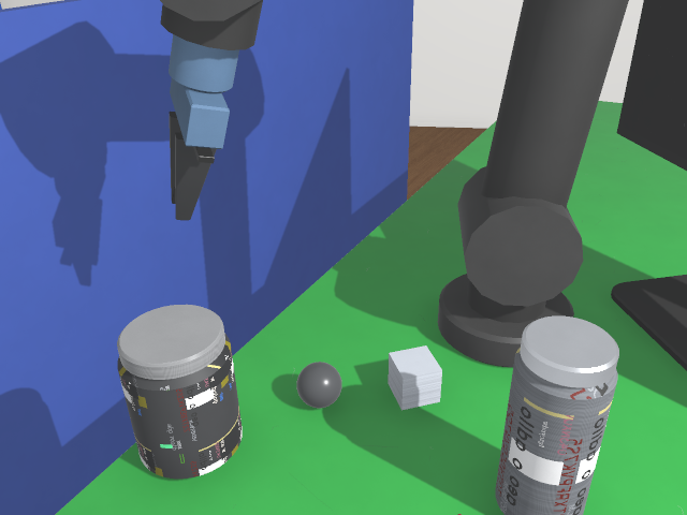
Weighing the surface at (300, 106) against the jar near (180, 390) for camera distance, the nearer is the jar near (180, 390).
From the lens, the surface at (192, 9) is about 0.449m away.
In this image, the depth of the ball near (319, 384) is roughly 0.522m.
